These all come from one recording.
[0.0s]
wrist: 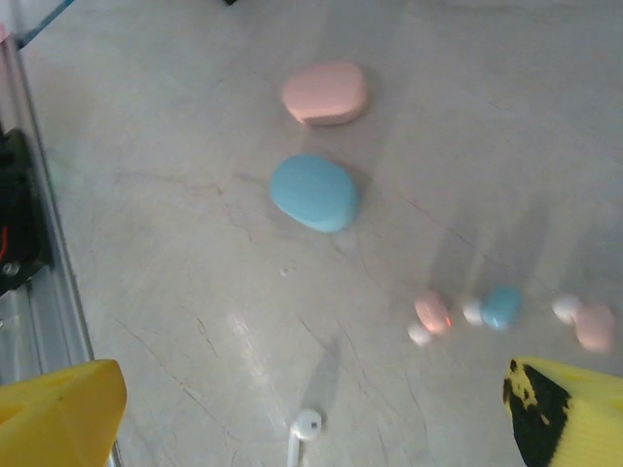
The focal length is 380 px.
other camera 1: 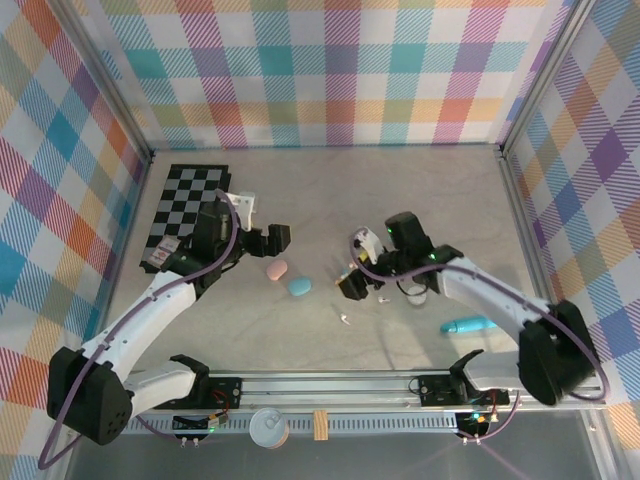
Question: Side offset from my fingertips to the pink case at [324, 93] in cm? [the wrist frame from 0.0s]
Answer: 0.9 to the right

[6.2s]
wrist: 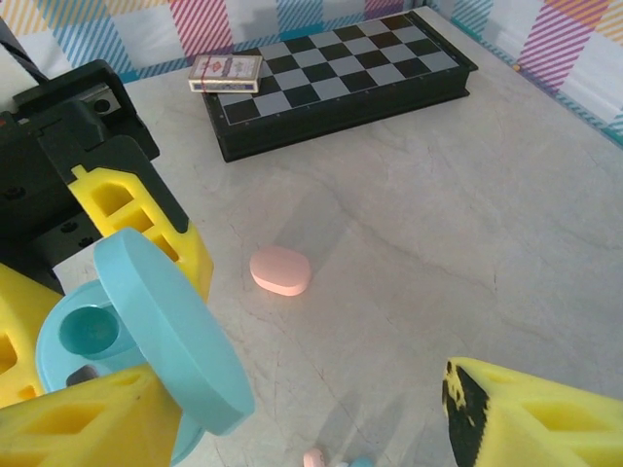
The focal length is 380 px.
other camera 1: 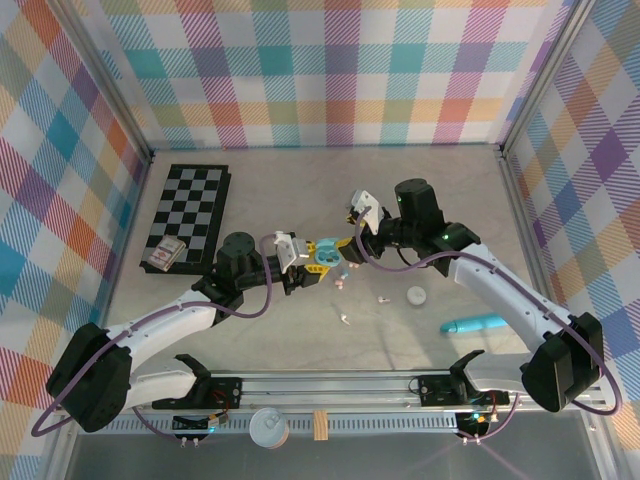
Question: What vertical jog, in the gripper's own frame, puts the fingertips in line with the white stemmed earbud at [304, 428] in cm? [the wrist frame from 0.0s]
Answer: 11.7 down

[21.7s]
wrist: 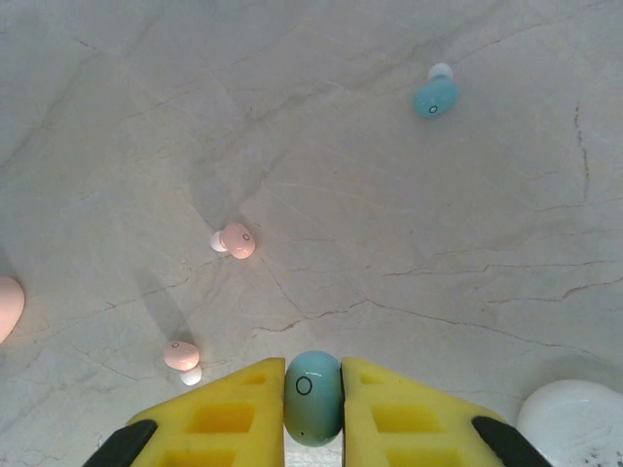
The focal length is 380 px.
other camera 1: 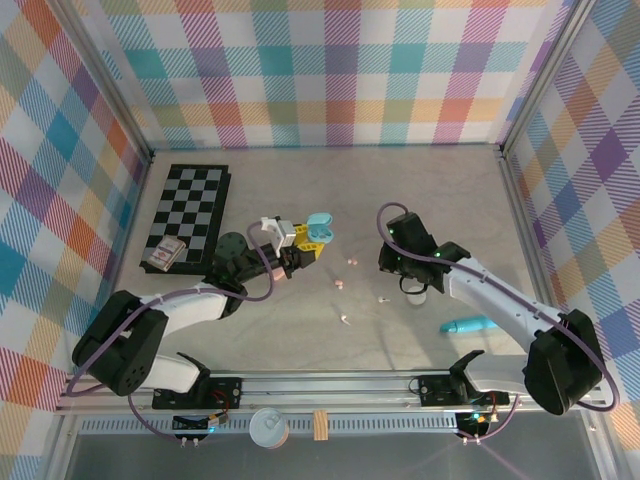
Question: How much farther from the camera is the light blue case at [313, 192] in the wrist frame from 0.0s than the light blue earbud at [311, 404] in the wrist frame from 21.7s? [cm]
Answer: 15.3

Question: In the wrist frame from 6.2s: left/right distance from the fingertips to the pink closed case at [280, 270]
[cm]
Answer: 2.7 to the left

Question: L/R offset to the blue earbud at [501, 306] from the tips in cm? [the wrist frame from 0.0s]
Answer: 9.5 to the right

